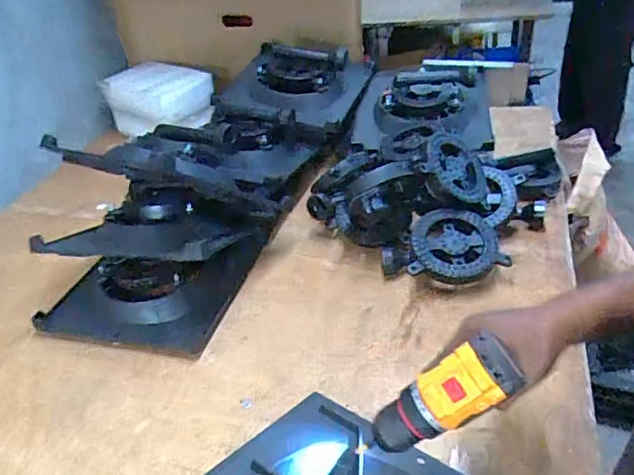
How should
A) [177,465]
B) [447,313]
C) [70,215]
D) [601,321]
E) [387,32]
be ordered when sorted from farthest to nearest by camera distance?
[387,32], [70,215], [447,313], [177,465], [601,321]

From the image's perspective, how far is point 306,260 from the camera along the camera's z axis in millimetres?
919

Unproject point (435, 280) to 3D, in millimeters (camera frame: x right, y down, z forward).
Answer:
(184, 67, 809)

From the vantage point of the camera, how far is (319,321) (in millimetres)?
801

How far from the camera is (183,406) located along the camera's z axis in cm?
69.8

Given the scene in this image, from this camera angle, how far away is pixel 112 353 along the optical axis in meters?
0.782

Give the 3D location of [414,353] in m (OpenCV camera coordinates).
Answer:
(0.137, 0.164, 0.732)

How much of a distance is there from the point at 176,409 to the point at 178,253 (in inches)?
8.53

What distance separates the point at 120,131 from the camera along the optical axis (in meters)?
1.421

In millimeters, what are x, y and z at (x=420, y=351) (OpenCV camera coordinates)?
(146, 161, 734)

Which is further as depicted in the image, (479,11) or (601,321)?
(479,11)

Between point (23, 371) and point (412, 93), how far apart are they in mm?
930

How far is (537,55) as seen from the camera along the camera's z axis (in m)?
2.472

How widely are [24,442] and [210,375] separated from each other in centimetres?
24.8

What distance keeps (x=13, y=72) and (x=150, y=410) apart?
899 mm

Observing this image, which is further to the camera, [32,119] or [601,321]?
[32,119]

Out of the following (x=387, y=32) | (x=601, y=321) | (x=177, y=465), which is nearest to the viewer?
(x=601, y=321)

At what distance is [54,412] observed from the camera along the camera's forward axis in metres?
0.710

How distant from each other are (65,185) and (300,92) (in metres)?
0.595

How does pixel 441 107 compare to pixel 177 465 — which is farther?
pixel 441 107

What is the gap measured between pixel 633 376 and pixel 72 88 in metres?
1.336

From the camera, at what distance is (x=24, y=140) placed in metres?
1.192

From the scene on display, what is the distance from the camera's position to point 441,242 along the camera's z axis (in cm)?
82.6
